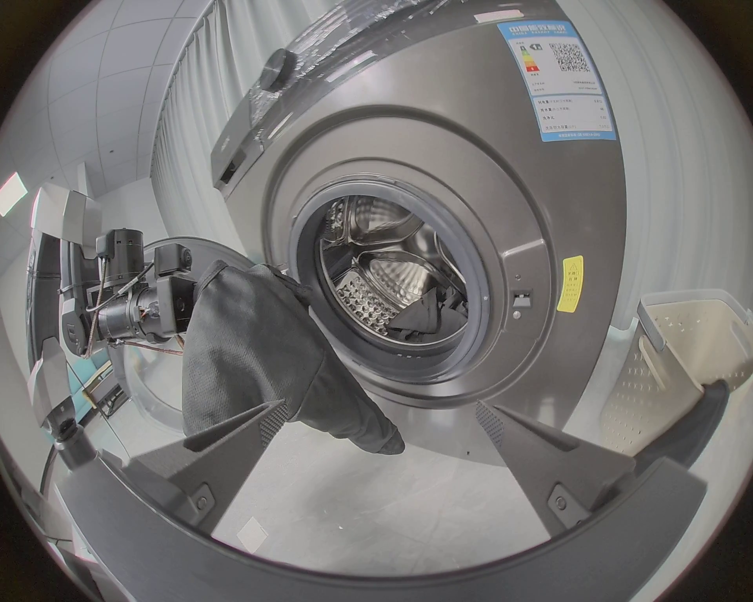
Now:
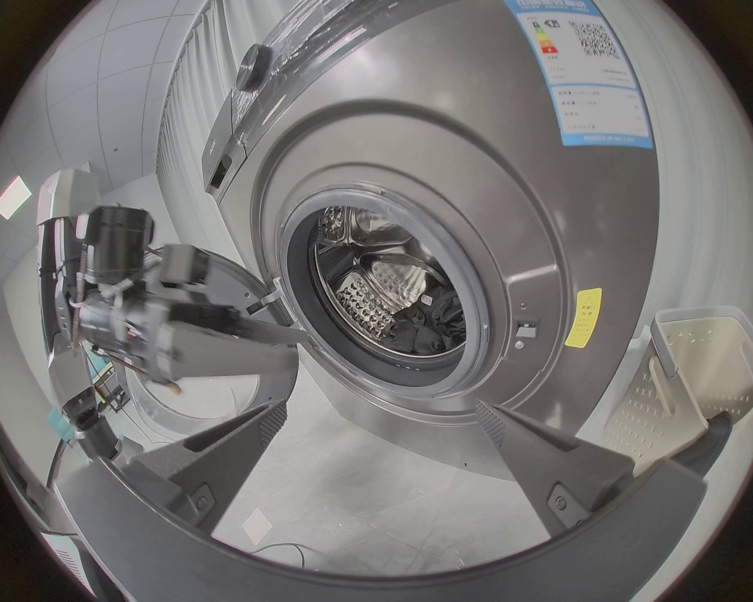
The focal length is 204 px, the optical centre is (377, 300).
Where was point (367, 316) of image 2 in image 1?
[366, 313]
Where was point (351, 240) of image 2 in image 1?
[350, 239]
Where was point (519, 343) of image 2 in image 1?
[516, 313]
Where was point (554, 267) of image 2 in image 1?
[542, 241]
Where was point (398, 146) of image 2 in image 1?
[408, 143]
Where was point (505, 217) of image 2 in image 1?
[498, 200]
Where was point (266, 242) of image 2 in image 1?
[274, 235]
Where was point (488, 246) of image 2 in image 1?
[485, 226]
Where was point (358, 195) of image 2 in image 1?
[372, 185]
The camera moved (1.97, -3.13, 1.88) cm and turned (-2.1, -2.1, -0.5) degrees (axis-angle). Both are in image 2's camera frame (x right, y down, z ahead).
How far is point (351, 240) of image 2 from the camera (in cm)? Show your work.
Same point in image 1: (350, 239)
Lens distortion: small
Corrected for the turn = (350, 239) rotated by (2.1, 2.1, 0.5) degrees = (358, 231)
Disparity in y = 231 - 240 = -9 px, too small to triangulate
Depth ≈ 58.8 cm
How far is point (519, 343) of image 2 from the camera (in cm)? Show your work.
Same point in image 1: (516, 313)
Lens distortion: too large to triangulate
Depth ≈ 16.6 cm
